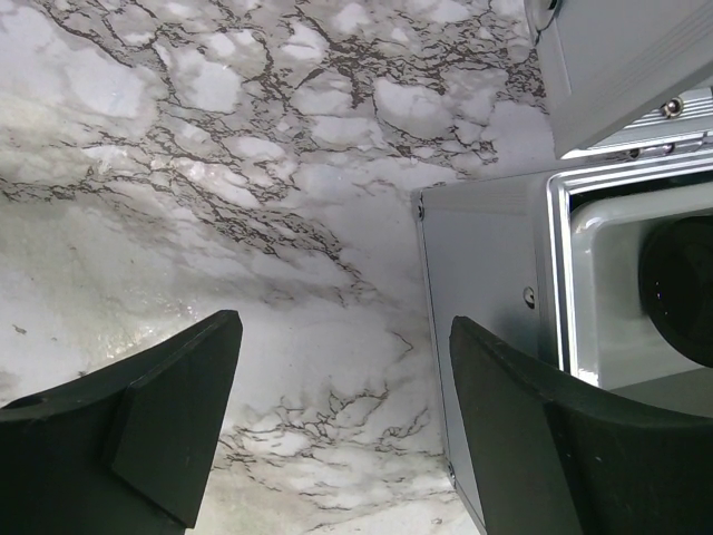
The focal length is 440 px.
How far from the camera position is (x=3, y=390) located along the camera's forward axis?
0.653 feet

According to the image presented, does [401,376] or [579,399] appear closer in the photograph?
[579,399]

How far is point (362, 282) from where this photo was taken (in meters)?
0.22

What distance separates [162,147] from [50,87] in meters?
0.05

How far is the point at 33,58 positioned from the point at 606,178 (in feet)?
0.72

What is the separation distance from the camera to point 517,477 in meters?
0.09

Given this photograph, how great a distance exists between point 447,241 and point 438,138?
58mm

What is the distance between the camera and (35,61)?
0.591ft

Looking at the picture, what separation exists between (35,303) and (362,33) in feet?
0.63

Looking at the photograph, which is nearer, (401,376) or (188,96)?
(188,96)

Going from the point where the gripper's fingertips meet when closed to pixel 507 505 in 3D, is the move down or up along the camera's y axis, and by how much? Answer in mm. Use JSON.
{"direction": "down", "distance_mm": 30}

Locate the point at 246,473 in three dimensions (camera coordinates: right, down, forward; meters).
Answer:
(-0.058, 0.103, 0.223)

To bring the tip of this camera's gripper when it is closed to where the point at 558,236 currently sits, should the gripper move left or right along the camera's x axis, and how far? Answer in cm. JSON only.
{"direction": "right", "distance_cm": 5.4}

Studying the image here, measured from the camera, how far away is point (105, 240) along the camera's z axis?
0.641 feet

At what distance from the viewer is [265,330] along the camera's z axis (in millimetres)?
213

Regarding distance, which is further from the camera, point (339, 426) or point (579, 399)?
point (339, 426)

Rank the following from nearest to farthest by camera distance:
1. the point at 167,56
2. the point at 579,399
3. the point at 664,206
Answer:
the point at 579,399 < the point at 664,206 < the point at 167,56

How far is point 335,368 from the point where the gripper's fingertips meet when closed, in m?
0.08

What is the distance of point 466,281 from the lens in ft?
0.55

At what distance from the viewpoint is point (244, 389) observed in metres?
0.22

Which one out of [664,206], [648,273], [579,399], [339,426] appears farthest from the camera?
[339,426]

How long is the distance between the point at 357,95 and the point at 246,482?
0.20 metres

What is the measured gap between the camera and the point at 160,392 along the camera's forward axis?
92 mm

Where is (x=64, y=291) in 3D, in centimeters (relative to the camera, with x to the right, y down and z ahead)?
(-13.4, 0.8, 19.6)

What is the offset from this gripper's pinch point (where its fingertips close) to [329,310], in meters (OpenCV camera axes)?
(-0.009, 0.000, 0.067)

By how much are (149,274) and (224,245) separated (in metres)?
0.04

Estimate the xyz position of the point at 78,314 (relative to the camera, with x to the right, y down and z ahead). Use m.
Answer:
(-0.129, 0.019, 0.199)
